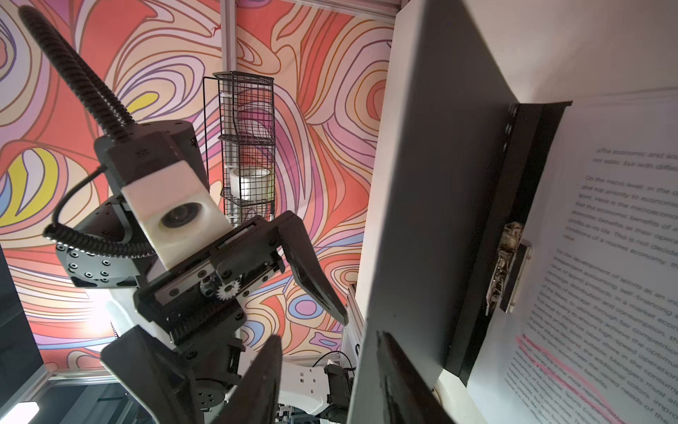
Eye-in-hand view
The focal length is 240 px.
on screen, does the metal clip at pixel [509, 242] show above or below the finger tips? above
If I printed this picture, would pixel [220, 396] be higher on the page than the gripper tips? no
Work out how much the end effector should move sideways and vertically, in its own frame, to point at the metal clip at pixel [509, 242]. right by 0.190 m and down by 0.049 m
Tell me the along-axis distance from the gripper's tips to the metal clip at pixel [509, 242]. 0.140 m
